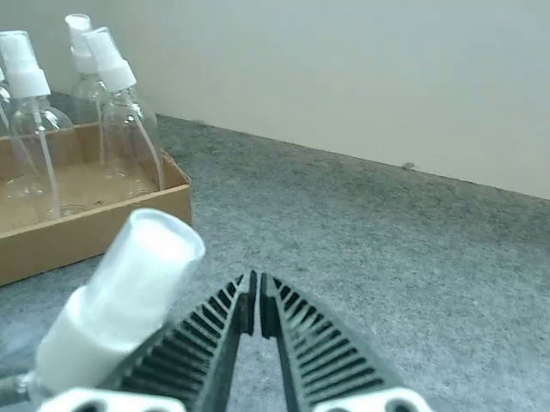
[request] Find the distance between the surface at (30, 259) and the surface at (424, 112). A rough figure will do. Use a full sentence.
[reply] The vector from the surface at (30, 259) to the surface at (424, 112) has a length of 380 mm.
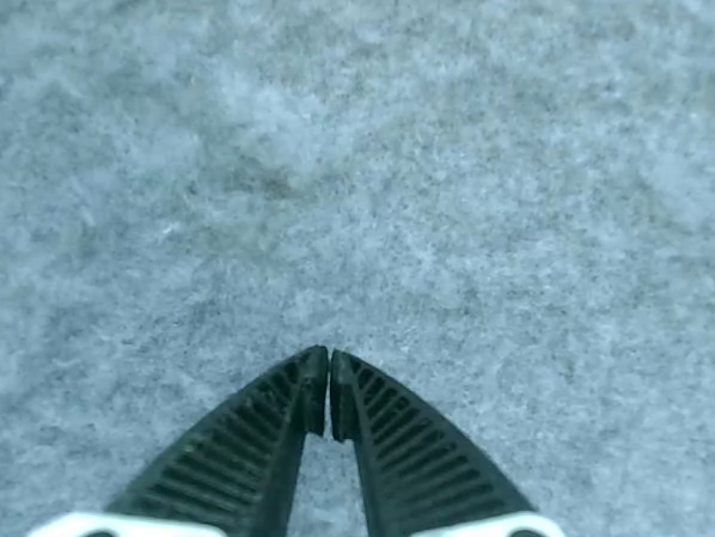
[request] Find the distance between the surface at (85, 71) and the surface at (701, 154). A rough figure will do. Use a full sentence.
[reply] The vector from the surface at (85, 71) to the surface at (701, 154) has a length of 167 mm.
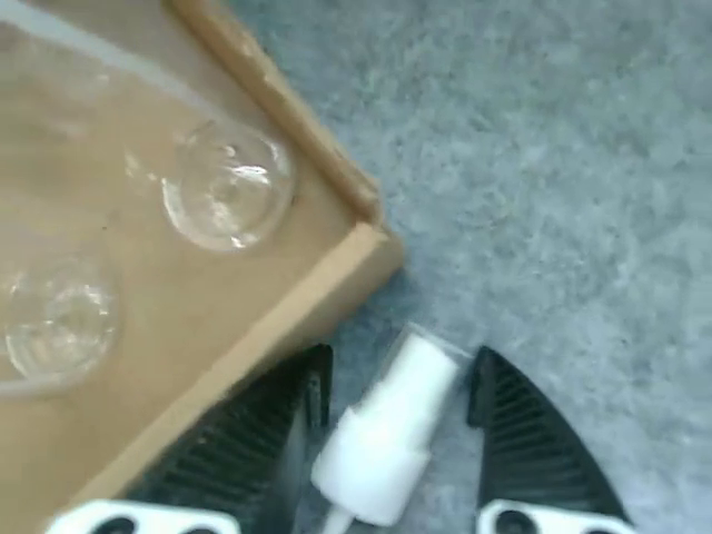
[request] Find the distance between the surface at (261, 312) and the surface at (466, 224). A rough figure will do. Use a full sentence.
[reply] The vector from the surface at (261, 312) to the surface at (466, 224) has a length of 57 mm.
